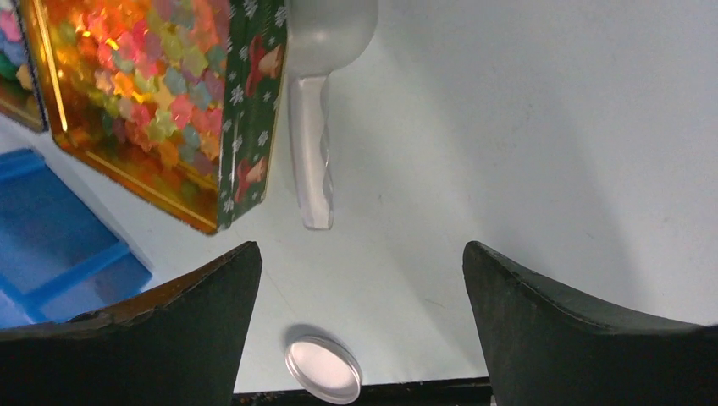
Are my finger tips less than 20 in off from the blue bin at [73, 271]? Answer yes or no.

Yes.

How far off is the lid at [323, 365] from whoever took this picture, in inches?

About 14.7 in.

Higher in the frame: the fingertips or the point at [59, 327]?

The fingertips.

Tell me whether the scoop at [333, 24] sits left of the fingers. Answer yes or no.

Yes.

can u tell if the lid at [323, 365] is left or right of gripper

Left.

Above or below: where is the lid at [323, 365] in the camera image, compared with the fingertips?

Below.

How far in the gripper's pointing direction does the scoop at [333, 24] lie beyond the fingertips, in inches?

About 5.3 in.

